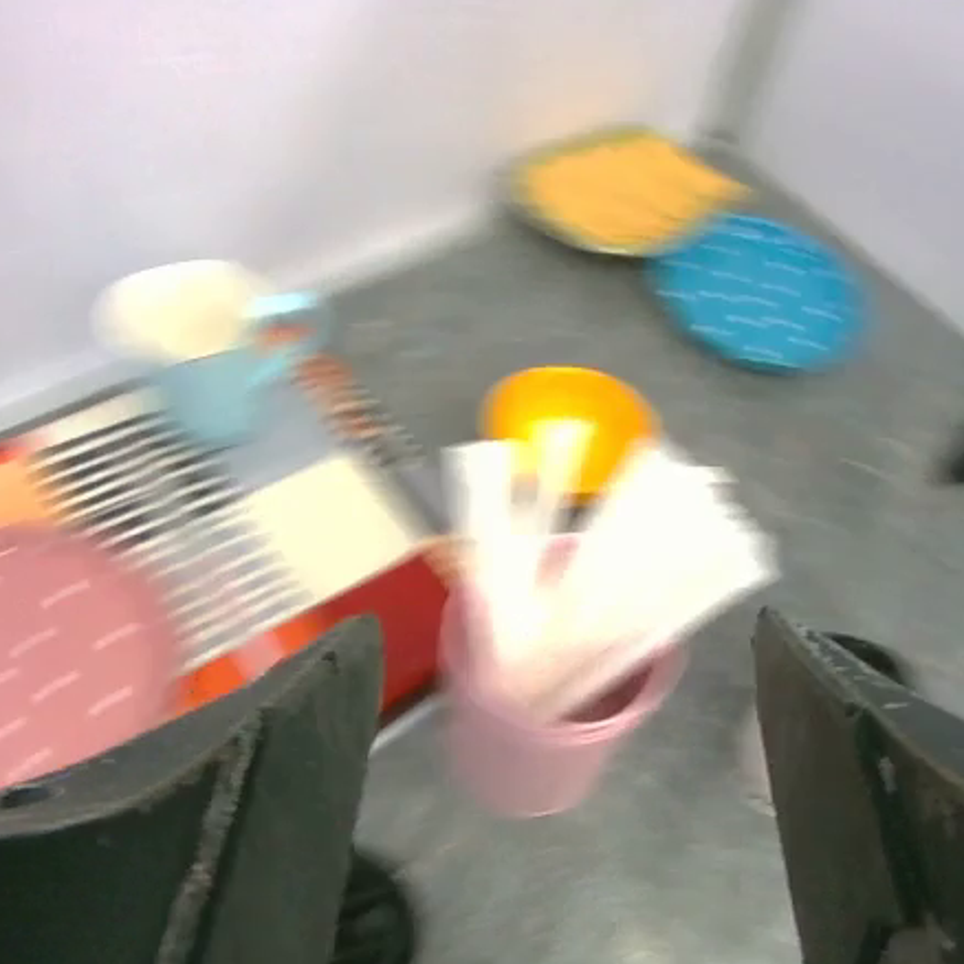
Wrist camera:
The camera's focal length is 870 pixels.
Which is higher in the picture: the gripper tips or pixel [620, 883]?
the gripper tips
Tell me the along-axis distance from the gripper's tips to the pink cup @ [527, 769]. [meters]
0.104 meters
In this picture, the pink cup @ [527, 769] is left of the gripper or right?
left
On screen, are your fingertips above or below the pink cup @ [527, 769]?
above
